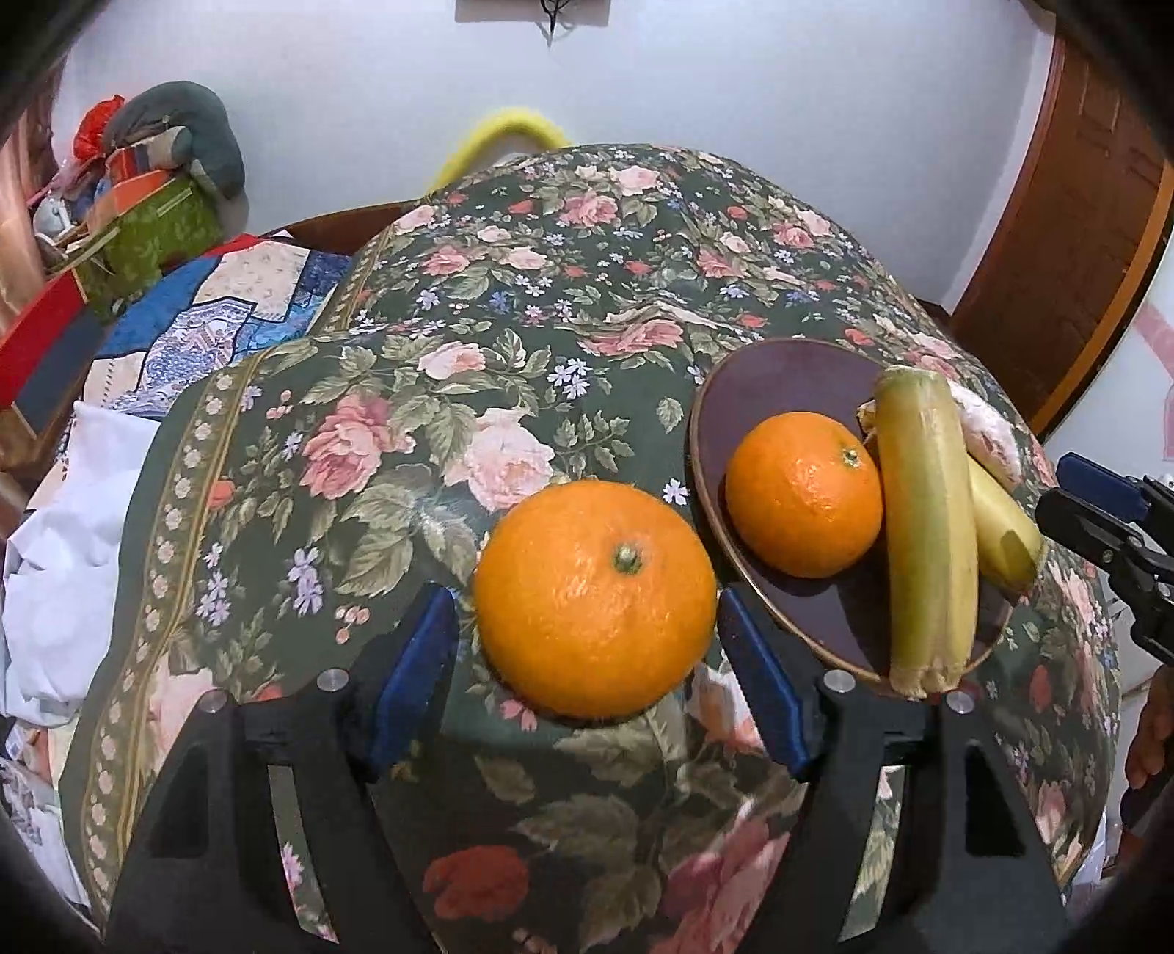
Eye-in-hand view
Tell me if the loose orange would slide into a 5.1 in opening without touching the sides.
Answer:
yes
How far does the floral tablecloth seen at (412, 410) lie from the point of view of this shot? [inches] Roughly is fine. Use a full sentence.
Answer:
Along the camera's viewing axis, the floral tablecloth is 7 in out.
